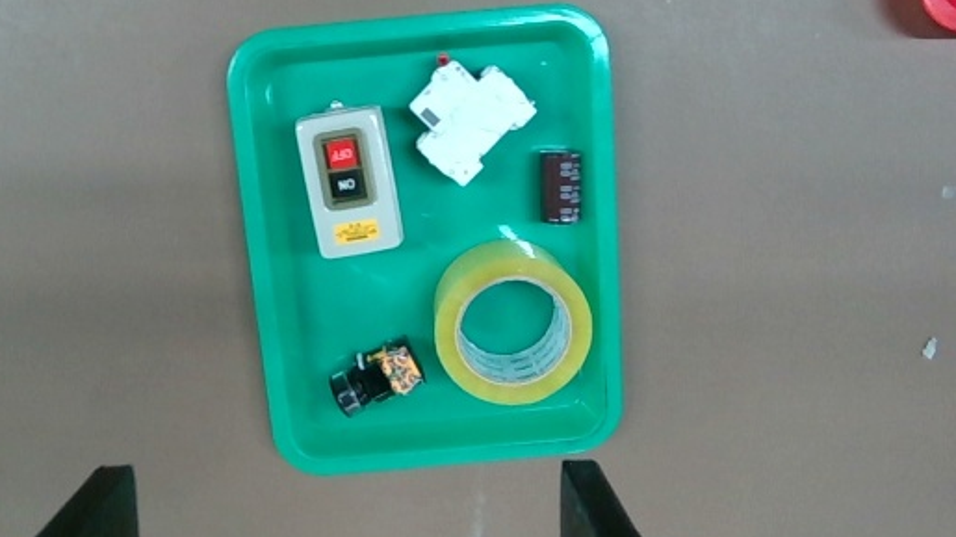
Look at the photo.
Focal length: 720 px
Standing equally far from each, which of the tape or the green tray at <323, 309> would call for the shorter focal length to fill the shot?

the green tray

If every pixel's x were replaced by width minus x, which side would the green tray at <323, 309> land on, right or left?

right

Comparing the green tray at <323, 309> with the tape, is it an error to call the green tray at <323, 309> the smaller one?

yes

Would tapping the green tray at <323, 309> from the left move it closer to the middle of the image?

yes

